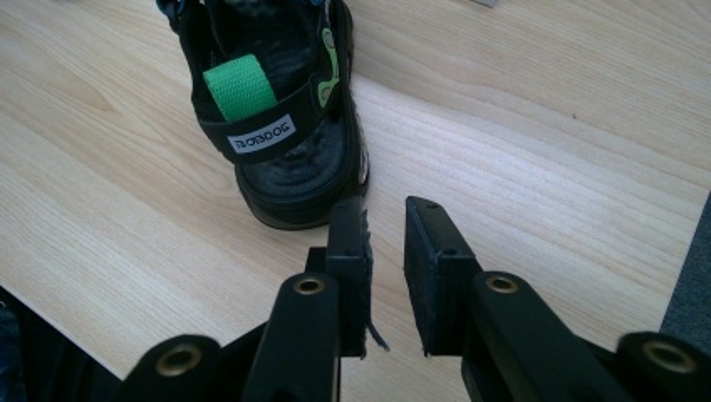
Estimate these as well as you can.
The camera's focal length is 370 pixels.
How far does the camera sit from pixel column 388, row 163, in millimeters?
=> About 213 millimeters.
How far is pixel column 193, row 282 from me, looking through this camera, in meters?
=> 0.20 meters or so.
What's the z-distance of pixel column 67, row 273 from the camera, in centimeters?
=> Estimated at 21 centimeters.
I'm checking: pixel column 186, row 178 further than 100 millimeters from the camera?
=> yes
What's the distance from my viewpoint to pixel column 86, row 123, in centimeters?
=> Approximately 24 centimeters.
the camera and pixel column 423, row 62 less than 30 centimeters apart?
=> yes
